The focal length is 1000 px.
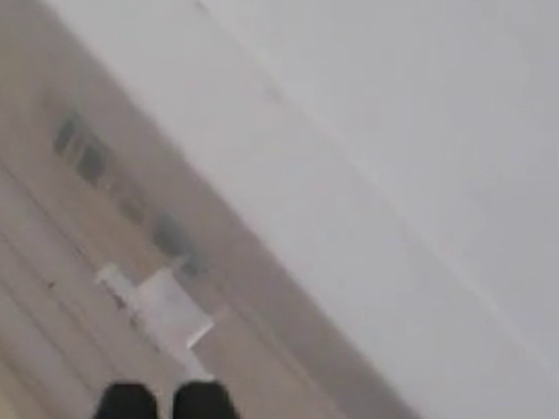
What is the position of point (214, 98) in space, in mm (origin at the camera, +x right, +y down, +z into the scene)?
(-9, -16, 143)

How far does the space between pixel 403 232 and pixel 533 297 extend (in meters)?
0.021

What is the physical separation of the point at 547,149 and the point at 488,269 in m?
0.022

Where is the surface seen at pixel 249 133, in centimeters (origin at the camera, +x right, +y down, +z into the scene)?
(-0.4, -1.1, 14.2)

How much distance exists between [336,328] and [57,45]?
0.057 meters

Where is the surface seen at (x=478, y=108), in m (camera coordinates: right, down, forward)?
(0.030, -0.015, 0.154)

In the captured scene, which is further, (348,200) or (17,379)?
(17,379)

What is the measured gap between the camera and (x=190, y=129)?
14.0 cm

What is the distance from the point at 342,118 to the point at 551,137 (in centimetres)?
3.2

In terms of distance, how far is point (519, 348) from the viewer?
0.141m

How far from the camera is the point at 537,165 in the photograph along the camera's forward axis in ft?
0.502

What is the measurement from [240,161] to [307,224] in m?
0.013

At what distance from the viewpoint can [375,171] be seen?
14.7 cm

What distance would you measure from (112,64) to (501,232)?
0.061 meters

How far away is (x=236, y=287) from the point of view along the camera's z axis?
150 millimetres

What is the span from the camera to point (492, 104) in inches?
6.10

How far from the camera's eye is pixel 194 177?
0.140m

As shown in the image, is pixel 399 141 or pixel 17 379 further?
pixel 17 379

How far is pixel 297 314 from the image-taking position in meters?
0.141

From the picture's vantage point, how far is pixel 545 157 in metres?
0.154
